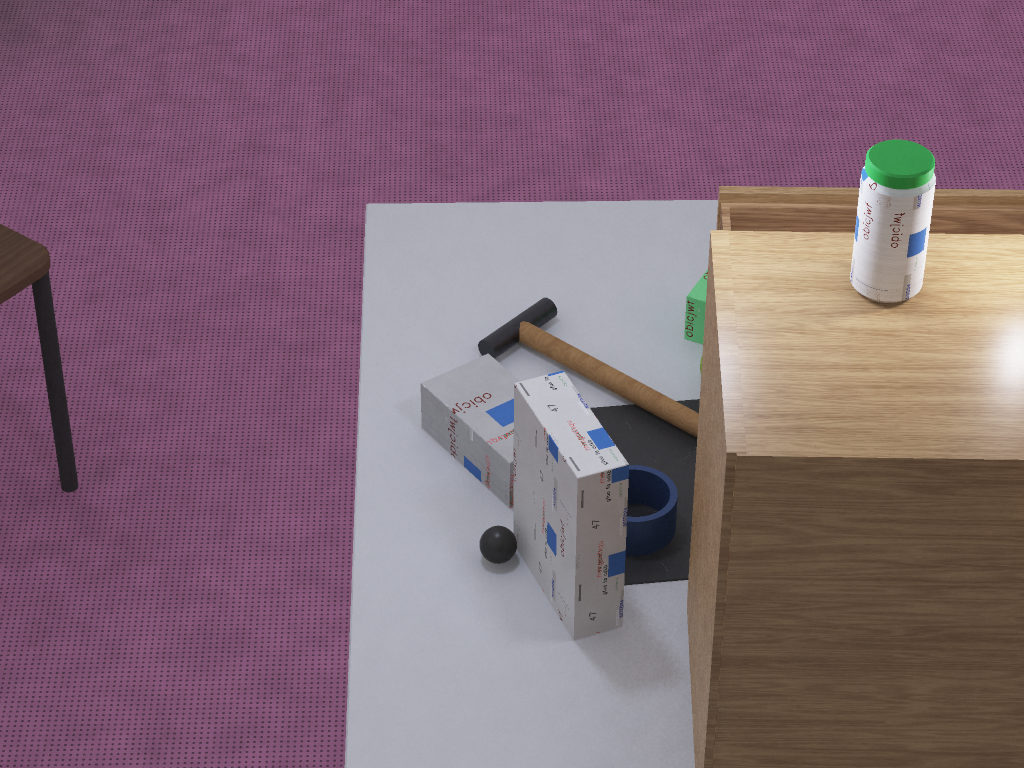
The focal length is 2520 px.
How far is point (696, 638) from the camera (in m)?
2.433
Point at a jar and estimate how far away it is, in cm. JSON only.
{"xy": [893, 221], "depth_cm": 216.2}
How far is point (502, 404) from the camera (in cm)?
275.8
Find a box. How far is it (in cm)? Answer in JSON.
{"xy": [570, 504], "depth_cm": 246.7}
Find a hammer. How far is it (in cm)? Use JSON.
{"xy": [584, 364], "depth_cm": 287.8}
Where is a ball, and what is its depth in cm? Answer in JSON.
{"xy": [498, 544], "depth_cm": 262.8}
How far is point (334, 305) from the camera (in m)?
4.454
